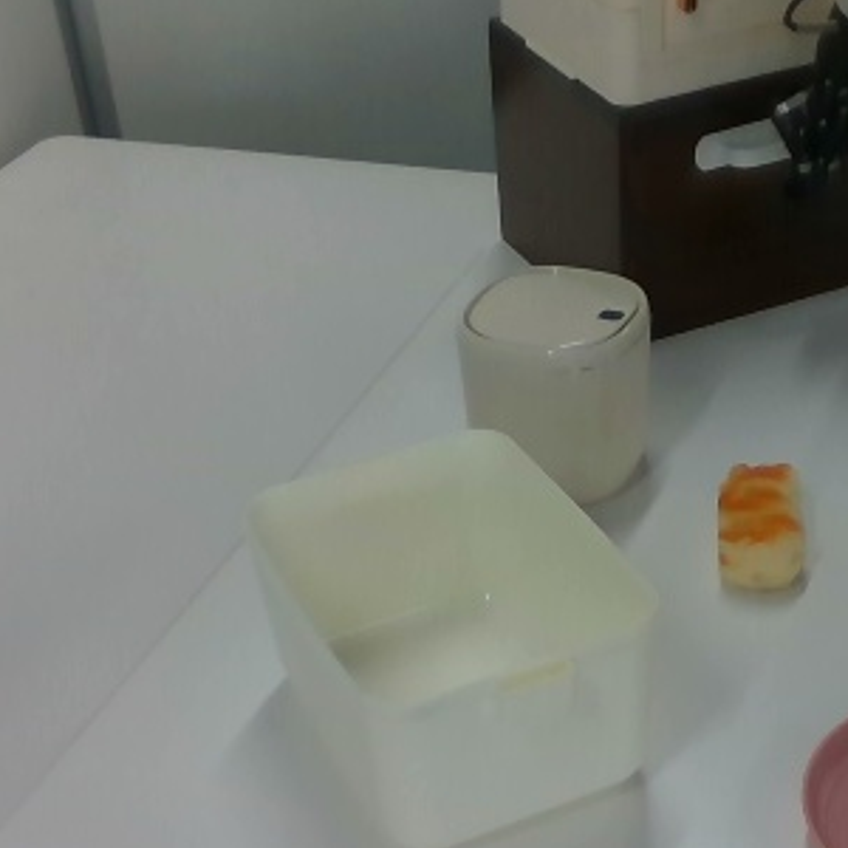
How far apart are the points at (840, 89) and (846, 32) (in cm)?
5.6
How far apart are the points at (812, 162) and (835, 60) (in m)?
0.11
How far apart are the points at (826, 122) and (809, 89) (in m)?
0.04
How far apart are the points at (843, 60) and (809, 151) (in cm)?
9.7
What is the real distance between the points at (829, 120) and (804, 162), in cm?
5.6
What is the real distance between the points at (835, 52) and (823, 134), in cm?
8.4
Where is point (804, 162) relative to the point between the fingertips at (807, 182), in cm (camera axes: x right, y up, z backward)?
-0.7, 1.0, 2.7
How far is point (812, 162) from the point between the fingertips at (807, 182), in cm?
3.3
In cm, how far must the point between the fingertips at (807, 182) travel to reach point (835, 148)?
4.8
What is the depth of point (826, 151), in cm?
137.9
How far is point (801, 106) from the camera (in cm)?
133.0
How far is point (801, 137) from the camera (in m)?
1.35
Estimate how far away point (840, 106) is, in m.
1.33
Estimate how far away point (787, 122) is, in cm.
132.8
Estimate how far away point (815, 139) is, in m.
1.38
